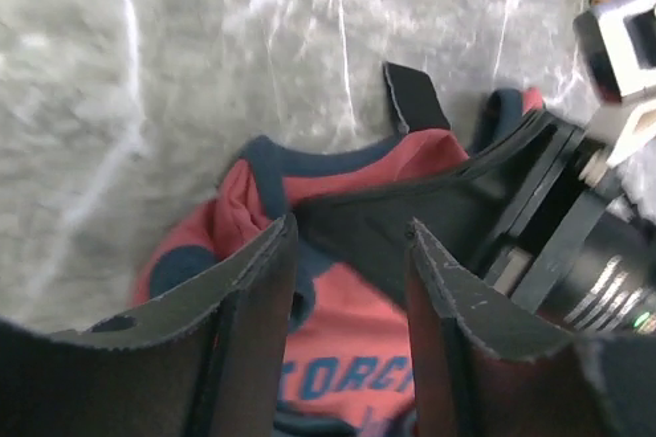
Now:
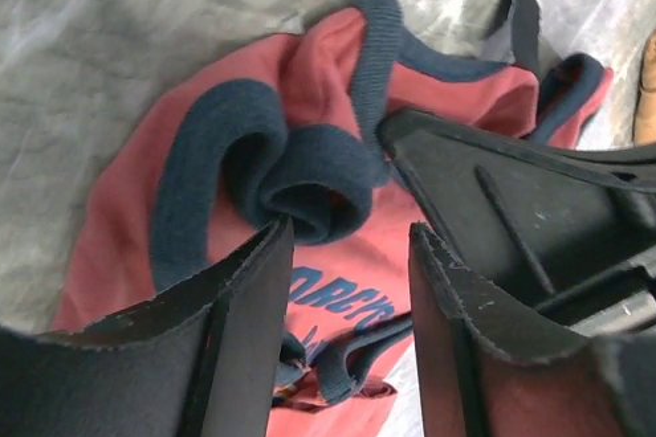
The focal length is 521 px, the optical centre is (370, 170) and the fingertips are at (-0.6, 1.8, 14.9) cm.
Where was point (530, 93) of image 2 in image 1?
[449, 141]
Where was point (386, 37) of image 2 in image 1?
[267, 166]
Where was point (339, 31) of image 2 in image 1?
[236, 180]
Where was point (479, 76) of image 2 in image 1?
[383, 154]
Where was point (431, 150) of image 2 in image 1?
[330, 219]
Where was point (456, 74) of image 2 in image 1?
[362, 162]
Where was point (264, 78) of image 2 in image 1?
[190, 240]
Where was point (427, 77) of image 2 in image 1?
[335, 175]
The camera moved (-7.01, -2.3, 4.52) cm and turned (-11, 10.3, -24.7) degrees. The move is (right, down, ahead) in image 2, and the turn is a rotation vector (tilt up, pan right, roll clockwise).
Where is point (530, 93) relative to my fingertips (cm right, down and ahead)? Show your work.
In image 1: (449, 141)
Lens distortion: small
With the camera's turn undone = (449, 141) rotated by (11, -10.3, 24.7) degrees = (385, 59)
Parallax in x = 385 - 530 = -145 px
Pixels from centre = 385 - 370 = 15 px
Depth = (focal length * move right - pixels from centre * move ahead) / parallax = (521 * (-7.01) - 15 * 4.52) / (-145) = (-3652.21 - 67.8) / (-145) = -3720.01 / (-145) = 25.7 cm
Right of the camera = (x - centre x) * depth / focal length = (530 - 370) * 25.7 / 521 = 7.9 cm
Down from the camera = (y - centre y) * depth / focal length = (93 - 170) * 25.7 / 521 = -3.8 cm
From the fingertips = (right, down, depth) - fingertips = (7.9, -3.8, 25.7) - (-0.6, 1.8, 14.9) = (8.5, -5.6, 10.8) cm
Between the fingers? no
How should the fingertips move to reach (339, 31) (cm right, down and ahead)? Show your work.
In image 1: (236, 180)
Lens distortion: small
With the camera's turn undone = (236, 180) rotated by (11, -10.3, 24.7) degrees = (159, -5)
Parallax in x = 159 - 339 = -180 px
Pixels from centre = 159 - 370 = -211 px
Depth = (focal length * move right - pixels from centre * move ahead) / parallax = (521 * (-7.01) - (-211) * 4.52) / (-180) = (-3652.21 - (-953.72)) / (-180) = -2698.49 / (-180) = 15.0 cm
Right of the camera = (x - centre x) * depth / focal length = (339 - 370) * 15.0 / 521 = -0.9 cm
Down from the camera = (y - centre y) * depth / focal length = (31 - 170) * 15.0 / 521 = -4.0 cm
From the fingertips = (right, down, depth) - fingertips = (-0.9, -4.0, 15.0) - (-0.6, 1.8, 14.9) = (-0.3, -5.8, 0.1) cm
Between the fingers? no
